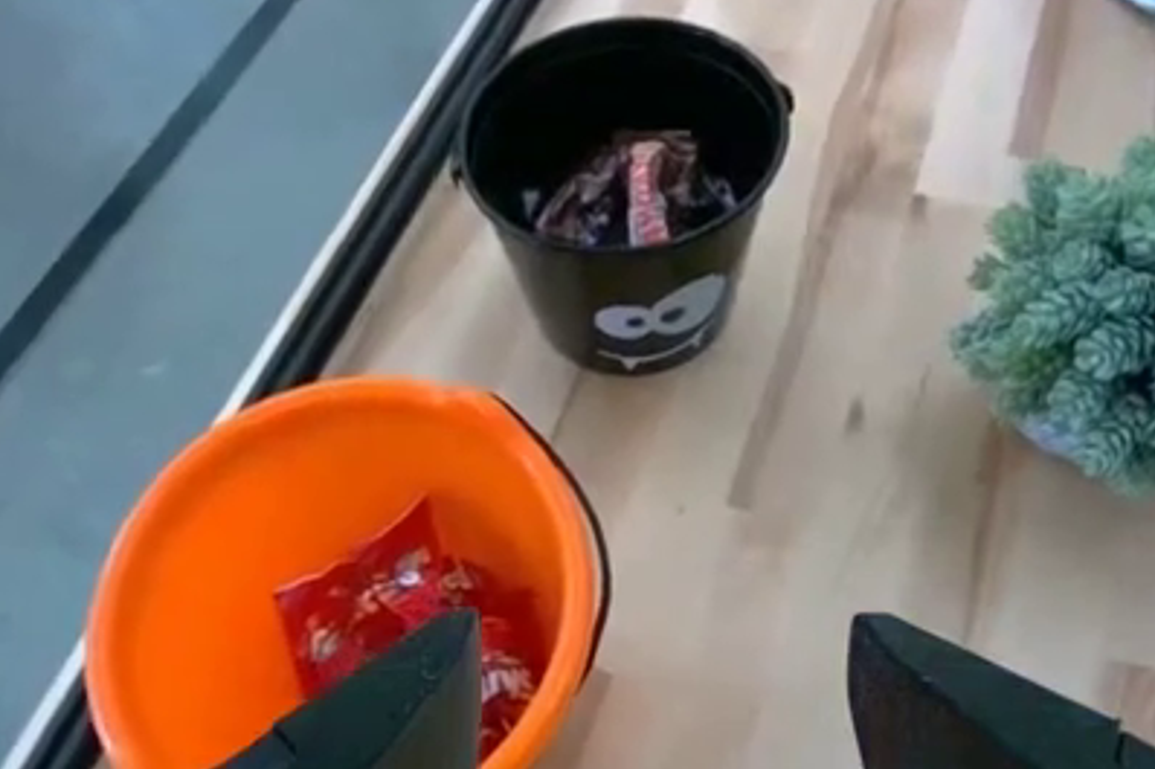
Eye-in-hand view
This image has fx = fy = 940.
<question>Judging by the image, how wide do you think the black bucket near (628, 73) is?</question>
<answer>141 mm</answer>
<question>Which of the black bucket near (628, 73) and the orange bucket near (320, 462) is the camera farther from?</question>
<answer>the black bucket</answer>
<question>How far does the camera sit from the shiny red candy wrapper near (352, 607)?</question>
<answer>382 mm</answer>
